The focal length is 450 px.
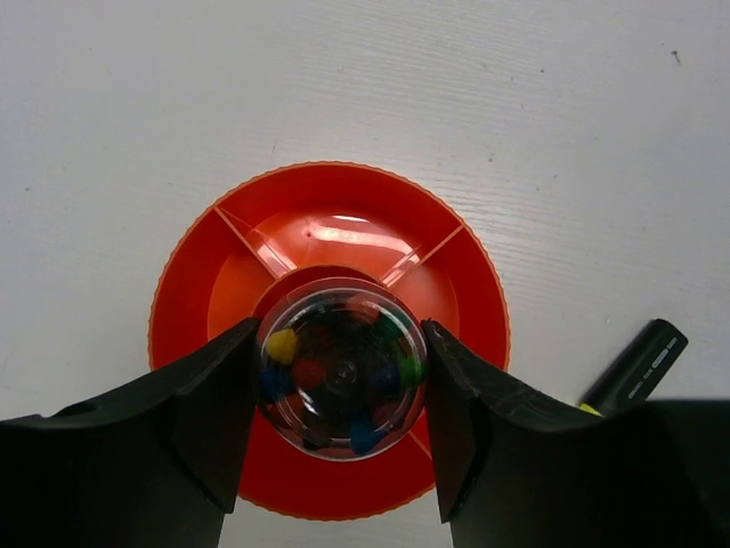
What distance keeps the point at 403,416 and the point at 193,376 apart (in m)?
0.055

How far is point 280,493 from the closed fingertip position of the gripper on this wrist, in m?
0.076

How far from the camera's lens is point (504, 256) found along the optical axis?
11.16 inches

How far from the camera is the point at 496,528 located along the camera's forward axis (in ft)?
0.237

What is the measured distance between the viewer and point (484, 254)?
186mm

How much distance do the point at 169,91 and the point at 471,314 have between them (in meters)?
0.231

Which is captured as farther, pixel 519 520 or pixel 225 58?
pixel 225 58

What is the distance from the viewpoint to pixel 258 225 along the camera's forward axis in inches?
8.38

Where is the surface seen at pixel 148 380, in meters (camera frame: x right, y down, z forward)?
(-0.043, 0.021, 0.091)

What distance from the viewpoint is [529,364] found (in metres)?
0.282

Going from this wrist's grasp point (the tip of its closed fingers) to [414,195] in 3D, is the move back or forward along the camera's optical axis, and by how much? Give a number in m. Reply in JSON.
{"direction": "forward", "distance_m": 0.042}

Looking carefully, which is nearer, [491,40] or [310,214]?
[310,214]

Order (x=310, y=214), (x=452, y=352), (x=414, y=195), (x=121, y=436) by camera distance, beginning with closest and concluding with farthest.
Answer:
(x=121, y=436) → (x=452, y=352) → (x=414, y=195) → (x=310, y=214)

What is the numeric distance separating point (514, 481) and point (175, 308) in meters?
0.165

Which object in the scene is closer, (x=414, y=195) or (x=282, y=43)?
(x=414, y=195)

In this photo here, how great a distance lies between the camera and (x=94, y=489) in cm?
5.8

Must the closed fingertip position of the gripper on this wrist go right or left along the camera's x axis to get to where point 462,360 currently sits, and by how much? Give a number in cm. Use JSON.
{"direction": "right", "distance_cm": 3.0}

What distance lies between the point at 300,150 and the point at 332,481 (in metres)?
0.193

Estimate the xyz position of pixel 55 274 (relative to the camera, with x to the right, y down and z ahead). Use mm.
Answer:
(-188, -2, 277)

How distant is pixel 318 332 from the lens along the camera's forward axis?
0.117 m

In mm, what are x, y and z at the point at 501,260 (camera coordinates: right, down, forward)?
(92, -11, 283)

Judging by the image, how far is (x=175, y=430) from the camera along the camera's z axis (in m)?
0.079

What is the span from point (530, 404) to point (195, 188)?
0.254m

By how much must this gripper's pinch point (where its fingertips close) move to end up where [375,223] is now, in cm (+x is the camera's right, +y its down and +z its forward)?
(1.5, -4.4, 6.9)

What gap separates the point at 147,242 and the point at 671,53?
358mm

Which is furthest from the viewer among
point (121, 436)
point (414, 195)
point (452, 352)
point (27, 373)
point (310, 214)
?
point (27, 373)

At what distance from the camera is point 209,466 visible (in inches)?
3.82
